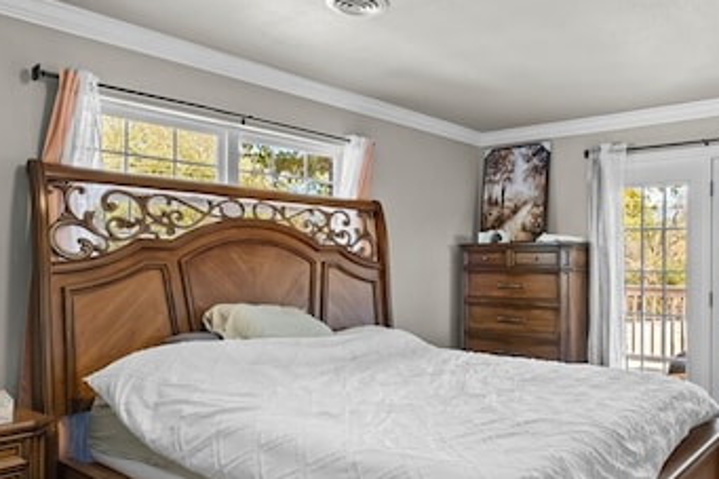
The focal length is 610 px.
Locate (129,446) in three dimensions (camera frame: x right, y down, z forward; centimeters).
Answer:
(-84, 78, 241)

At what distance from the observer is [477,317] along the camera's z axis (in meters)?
4.83

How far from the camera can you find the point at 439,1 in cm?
279

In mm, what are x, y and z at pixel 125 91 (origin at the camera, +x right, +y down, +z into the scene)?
(-1133, -724, 3387)

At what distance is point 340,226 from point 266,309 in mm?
1005

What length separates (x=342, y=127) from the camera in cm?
435

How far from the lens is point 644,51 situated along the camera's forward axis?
10.5 feet

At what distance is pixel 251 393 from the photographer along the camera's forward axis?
7.49ft

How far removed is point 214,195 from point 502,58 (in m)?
1.77

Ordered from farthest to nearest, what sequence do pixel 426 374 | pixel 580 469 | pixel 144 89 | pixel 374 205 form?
1. pixel 374 205
2. pixel 144 89
3. pixel 426 374
4. pixel 580 469

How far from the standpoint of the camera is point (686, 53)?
3203 mm

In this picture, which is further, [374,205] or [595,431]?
[374,205]

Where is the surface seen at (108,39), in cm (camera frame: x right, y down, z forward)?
(-119, -97, 335)

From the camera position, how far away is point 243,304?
10.7ft

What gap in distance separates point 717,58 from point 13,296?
376 cm

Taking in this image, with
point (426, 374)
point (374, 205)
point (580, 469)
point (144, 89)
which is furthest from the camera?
point (374, 205)

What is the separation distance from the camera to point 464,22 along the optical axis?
3002 millimetres

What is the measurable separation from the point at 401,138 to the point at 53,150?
242 cm

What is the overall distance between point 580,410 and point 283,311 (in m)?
1.76

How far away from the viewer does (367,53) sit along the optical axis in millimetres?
3547

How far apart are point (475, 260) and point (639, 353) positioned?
4.95 ft

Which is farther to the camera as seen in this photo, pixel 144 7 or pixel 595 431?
pixel 144 7

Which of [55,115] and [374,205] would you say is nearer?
[55,115]
